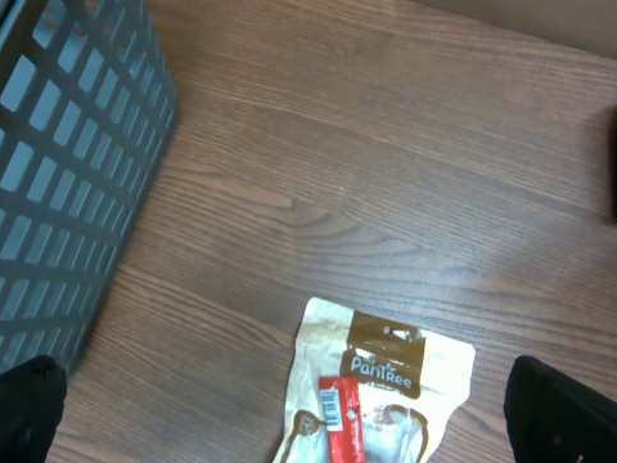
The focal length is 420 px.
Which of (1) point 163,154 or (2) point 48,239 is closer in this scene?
(2) point 48,239

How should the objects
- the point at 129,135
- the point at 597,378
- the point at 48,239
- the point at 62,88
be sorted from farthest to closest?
1. the point at 597,378
2. the point at 129,135
3. the point at 48,239
4. the point at 62,88

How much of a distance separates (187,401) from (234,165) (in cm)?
23.6

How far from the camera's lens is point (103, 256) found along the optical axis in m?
0.34

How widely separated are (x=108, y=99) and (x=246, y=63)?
0.21m

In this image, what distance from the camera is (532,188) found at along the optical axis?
0.42 metres

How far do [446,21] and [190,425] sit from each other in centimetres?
48.6

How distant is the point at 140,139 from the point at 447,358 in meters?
0.33

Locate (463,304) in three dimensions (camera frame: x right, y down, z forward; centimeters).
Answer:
(14.4, 6.8, 40.1)

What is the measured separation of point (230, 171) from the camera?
425 millimetres

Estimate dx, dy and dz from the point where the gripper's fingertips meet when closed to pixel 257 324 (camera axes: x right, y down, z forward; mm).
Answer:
(-41, 55, 302)

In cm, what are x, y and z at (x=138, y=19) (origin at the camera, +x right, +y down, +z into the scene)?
(-12.1, -15.0, 28.5)

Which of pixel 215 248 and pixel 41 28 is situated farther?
pixel 215 248

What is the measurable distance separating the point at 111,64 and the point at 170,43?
21.5 cm

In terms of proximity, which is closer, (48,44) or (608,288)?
(48,44)

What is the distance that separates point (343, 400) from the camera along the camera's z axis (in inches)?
14.11

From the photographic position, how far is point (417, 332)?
39.5cm

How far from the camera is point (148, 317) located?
1.305 feet

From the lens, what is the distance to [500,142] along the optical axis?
43.1 cm

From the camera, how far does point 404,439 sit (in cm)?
35.9

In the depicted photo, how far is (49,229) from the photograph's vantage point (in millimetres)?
250

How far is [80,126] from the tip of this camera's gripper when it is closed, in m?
0.23

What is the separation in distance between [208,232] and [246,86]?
0.16 metres

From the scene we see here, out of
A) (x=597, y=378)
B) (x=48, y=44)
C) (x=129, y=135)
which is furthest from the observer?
(x=597, y=378)

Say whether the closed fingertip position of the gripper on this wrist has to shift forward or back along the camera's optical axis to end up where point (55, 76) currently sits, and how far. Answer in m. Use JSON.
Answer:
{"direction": "forward", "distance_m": 0.118}

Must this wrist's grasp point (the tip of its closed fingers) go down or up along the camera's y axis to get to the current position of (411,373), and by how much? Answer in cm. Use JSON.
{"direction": "down", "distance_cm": 9.1}

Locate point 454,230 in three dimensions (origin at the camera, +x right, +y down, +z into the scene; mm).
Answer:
(140, -1, 414)
